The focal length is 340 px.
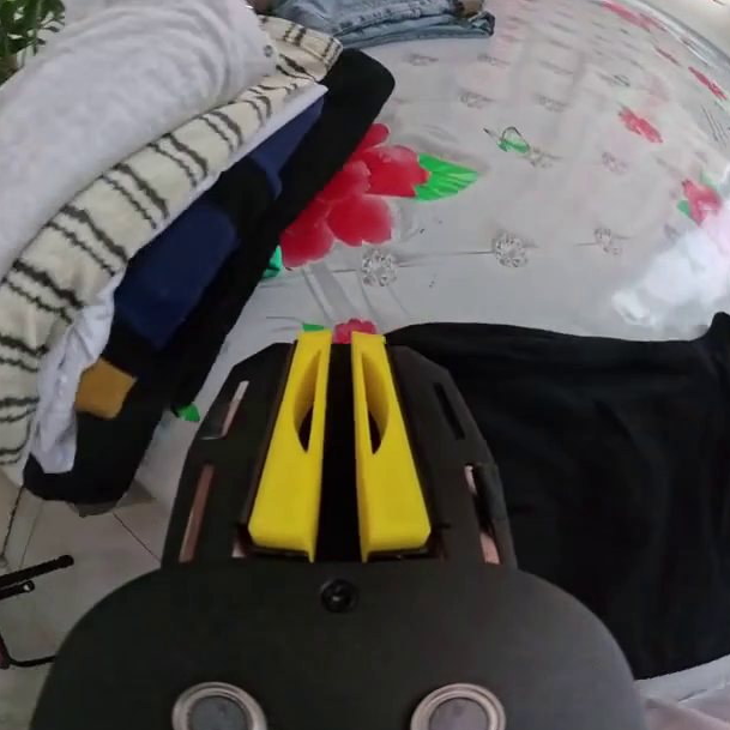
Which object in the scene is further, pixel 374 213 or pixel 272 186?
pixel 374 213

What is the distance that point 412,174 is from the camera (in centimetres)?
31.1

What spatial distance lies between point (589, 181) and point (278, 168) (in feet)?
1.167

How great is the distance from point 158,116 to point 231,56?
52mm

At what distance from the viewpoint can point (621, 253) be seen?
289mm

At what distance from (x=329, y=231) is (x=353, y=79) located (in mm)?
163

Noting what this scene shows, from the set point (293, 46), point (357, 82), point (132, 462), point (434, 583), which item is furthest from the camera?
point (357, 82)

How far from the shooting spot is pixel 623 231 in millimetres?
296

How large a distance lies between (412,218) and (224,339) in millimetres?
201

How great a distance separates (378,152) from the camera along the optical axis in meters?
0.318

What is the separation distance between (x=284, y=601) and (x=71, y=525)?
5.545ft

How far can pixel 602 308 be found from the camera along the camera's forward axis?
0.274 meters

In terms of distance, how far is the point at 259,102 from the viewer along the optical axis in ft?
0.508

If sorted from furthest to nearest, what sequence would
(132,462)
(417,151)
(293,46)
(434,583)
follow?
(417,151) > (132,462) > (293,46) > (434,583)

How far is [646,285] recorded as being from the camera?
280 mm

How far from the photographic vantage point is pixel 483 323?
269mm

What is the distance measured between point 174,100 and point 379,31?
0.480 meters

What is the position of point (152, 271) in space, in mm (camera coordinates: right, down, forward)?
(-116, -49, 157)

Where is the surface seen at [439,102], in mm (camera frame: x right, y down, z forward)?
(101, -332, 345)

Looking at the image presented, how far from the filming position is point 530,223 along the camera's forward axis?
0.297 m

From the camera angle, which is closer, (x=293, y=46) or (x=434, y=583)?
(x=434, y=583)

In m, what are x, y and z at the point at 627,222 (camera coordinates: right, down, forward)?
(0.307, -0.155, 0.300)
